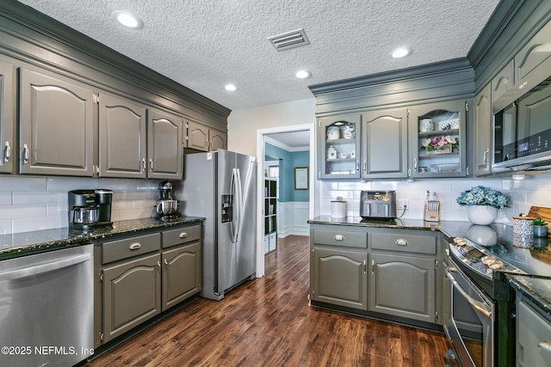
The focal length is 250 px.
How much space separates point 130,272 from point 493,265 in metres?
2.42

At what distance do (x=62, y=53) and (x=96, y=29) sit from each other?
31cm

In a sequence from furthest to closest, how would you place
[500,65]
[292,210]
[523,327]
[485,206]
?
[292,210] → [485,206] → [500,65] → [523,327]

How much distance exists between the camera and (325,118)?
2994mm

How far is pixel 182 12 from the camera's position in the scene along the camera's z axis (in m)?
1.74

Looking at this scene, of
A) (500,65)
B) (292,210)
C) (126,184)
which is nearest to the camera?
(500,65)

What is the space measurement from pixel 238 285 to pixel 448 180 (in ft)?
9.10

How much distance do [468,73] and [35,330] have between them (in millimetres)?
3918

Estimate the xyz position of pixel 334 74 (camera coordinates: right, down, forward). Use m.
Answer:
(0.63, -1.16, 2.68)

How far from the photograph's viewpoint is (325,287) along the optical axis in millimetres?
2617

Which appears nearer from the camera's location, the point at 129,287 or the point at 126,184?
the point at 129,287

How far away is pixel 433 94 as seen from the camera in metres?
2.52

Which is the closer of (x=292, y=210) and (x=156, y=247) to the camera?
(x=156, y=247)

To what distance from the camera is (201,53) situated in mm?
2270

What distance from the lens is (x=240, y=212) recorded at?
3.24m

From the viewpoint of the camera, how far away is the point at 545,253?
52.1 inches

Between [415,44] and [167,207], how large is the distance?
2.89 meters

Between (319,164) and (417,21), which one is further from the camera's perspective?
(319,164)

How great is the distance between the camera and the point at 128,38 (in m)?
2.03

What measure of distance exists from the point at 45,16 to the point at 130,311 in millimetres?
2285

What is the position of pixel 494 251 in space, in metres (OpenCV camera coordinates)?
(1.20, 0.37, 1.38)

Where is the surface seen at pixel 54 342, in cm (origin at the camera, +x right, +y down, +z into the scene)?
(-143, 103, 163)

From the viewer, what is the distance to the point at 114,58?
7.30ft
